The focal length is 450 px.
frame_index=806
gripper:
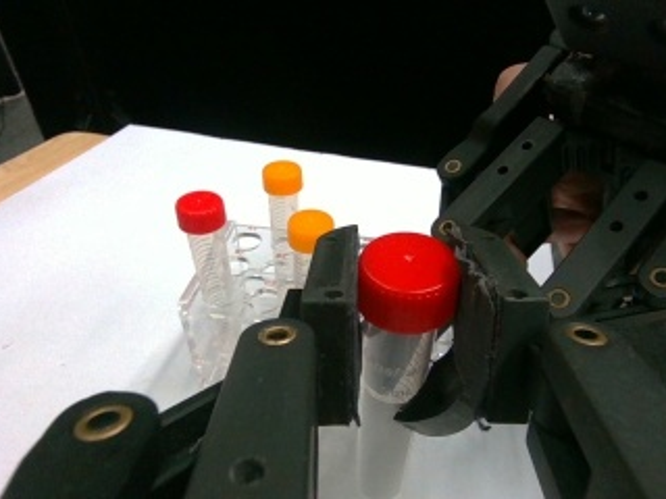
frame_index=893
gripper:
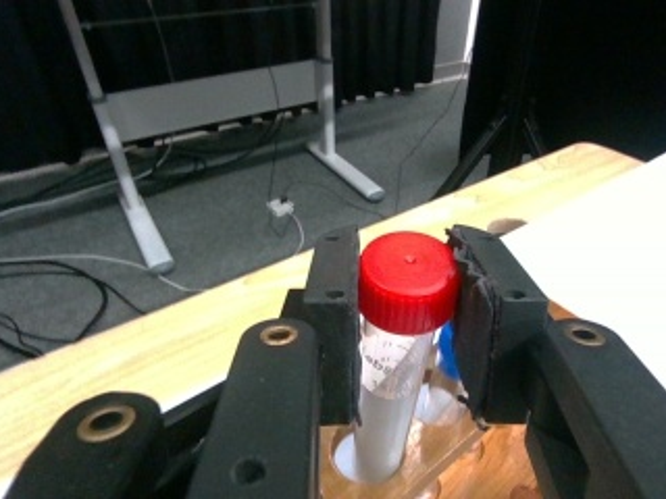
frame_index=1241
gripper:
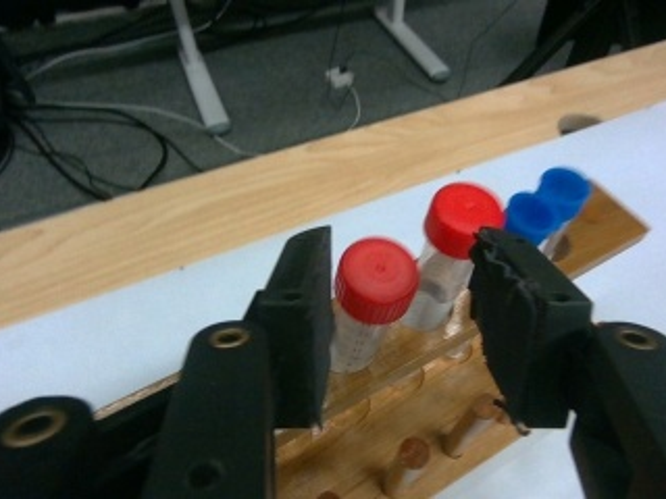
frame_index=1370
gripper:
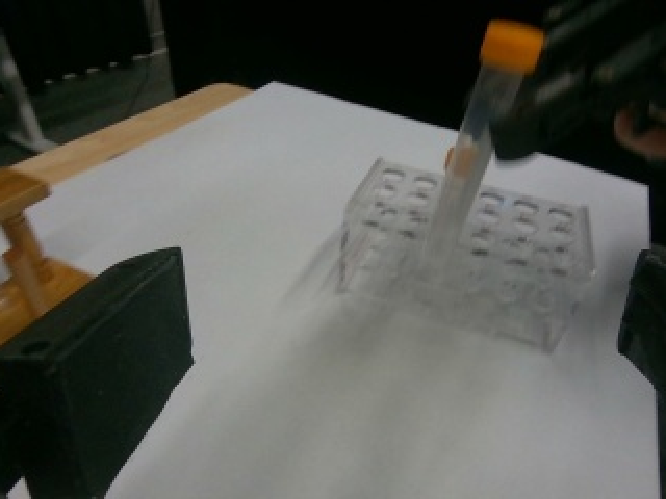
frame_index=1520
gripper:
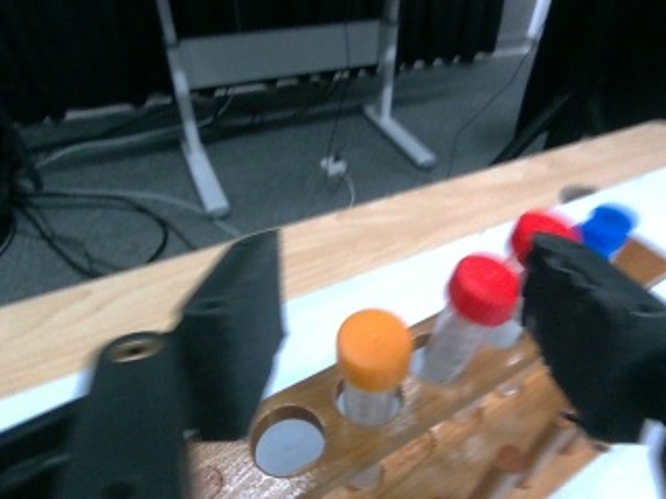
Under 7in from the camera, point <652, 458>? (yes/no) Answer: no
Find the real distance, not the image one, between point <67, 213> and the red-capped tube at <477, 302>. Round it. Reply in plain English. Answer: Estimated: 60in.
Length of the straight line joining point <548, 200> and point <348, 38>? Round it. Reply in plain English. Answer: My estimate is 54in.
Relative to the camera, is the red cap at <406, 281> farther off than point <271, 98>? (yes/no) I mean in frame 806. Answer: no
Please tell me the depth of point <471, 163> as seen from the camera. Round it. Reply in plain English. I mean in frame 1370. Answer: Roughly 9in.
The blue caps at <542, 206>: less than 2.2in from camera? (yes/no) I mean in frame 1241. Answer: no
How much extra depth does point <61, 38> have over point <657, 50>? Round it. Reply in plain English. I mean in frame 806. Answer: Point <61, 38> sits 45in further back.
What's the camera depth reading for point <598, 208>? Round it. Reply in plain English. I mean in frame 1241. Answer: Point <598, 208> sits about 7in away.
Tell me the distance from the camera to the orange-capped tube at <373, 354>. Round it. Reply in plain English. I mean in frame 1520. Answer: The camera is 5in from the orange-capped tube at <373, 354>.
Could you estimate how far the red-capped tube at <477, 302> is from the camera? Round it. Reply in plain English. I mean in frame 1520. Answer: Looks like 5in.
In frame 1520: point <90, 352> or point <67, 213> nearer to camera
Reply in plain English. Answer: Point <90, 352>.
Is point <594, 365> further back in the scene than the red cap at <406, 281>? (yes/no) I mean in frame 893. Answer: no
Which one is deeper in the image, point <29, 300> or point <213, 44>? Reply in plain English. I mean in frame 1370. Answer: It's point <213, 44>.
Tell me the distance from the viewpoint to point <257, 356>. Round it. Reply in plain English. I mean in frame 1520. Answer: The depth is 3in.
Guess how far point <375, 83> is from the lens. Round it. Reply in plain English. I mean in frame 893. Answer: Somewhere near 91in.
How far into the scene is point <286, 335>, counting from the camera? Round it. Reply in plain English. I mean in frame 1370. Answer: That's 12in.
